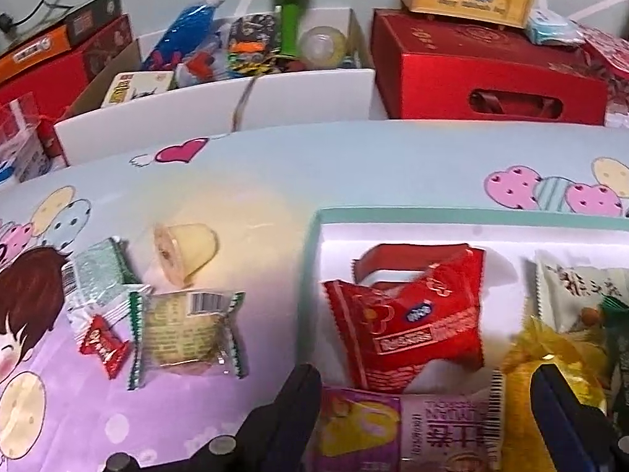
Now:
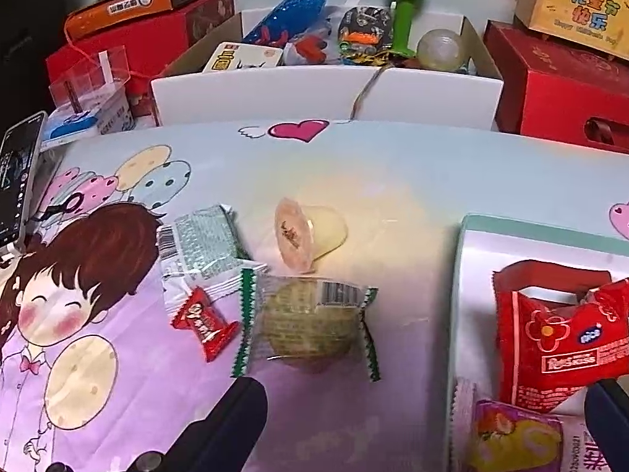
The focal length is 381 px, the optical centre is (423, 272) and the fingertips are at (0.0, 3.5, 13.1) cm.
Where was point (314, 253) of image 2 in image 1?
[185, 268]
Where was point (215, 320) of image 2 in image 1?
[111, 342]
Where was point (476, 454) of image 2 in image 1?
[321, 438]
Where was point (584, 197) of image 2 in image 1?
[458, 171]
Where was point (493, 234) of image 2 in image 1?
[350, 223]
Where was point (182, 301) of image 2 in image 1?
[86, 329]
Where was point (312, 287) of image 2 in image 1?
[183, 300]
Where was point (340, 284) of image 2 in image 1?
[206, 294]
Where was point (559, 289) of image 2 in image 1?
[408, 269]
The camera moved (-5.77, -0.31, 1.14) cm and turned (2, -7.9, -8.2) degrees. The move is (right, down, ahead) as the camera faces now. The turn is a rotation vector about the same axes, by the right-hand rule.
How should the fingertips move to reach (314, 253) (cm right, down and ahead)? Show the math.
In image 1: (185, 268)
Lens distortion: too large to triangulate
Estimated depth: about 23.2 cm
Right of the camera: about -6.8 cm
Down from the camera: about -1.2 cm
Offset = (right, down, depth) - fingertips = (-6.8, -1.2, 23.2) - (0.0, 3.5, 13.1) = (-6.8, -4.7, 10.1) cm
Between the fingers? no
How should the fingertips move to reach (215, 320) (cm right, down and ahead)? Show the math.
In image 1: (111, 342)
Lens distortion: too large to triangulate
Estimated depth: about 18.8 cm
Right of the camera: about -11.6 cm
Down from the camera: about 2.7 cm
Offset = (right, down, depth) - fingertips = (-11.6, 2.7, 18.8) - (0.0, 3.5, 13.1) = (-11.6, -0.8, 5.7) cm
Between the fingers? no
